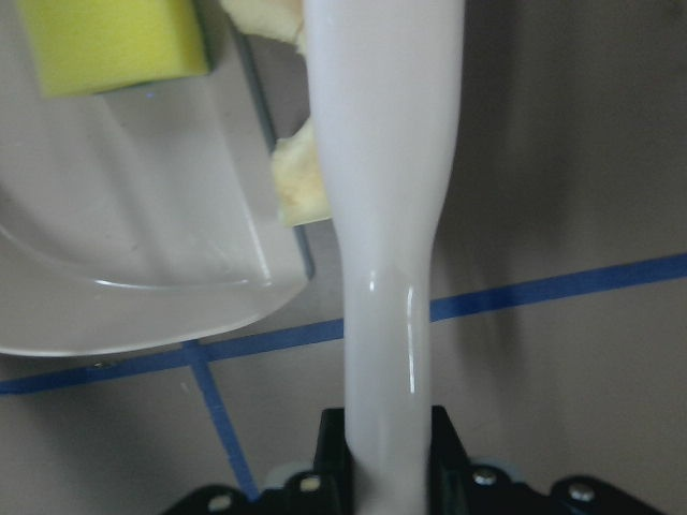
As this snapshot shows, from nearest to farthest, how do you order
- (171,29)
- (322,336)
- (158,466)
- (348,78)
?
(348,78) → (171,29) → (322,336) → (158,466)

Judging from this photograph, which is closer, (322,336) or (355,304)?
(355,304)

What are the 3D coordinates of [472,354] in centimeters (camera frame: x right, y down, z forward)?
(5.7, 4.3, 22.3)

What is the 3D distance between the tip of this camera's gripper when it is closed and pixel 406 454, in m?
0.034

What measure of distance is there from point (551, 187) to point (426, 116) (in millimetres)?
97

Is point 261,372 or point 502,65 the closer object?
point 502,65

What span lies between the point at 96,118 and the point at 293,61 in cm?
9.2

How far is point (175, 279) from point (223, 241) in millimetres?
32

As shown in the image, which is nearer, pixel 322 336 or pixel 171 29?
pixel 171 29

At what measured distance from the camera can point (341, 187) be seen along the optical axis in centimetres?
12.5

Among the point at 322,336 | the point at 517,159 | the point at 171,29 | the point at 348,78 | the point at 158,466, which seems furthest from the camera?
the point at 158,466

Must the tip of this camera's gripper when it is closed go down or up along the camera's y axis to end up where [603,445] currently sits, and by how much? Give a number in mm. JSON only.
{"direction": "down", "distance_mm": 27}

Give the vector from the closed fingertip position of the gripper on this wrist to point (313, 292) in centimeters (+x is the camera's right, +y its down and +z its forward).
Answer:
(-2.6, -4.3, 6.7)

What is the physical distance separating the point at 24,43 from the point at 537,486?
1.009 feet

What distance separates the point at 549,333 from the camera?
0.213m

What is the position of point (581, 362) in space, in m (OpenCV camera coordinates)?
(0.102, 0.044, 0.215)

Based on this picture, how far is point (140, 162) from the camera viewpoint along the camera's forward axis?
0.220 m

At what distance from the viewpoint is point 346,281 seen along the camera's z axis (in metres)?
0.132

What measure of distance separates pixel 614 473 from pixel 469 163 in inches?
6.27

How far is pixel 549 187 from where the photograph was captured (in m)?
0.194

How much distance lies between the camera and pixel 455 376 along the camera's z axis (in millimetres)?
228

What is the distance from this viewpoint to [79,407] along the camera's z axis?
277 mm

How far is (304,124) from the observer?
185mm

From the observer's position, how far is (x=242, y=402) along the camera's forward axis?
0.255 m

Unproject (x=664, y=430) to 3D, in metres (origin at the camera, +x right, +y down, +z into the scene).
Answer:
(0.140, 0.075, 0.217)

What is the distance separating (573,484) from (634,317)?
0.122 m

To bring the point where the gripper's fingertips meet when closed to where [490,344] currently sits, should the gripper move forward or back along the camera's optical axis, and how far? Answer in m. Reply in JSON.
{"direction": "forward", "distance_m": 0.060}
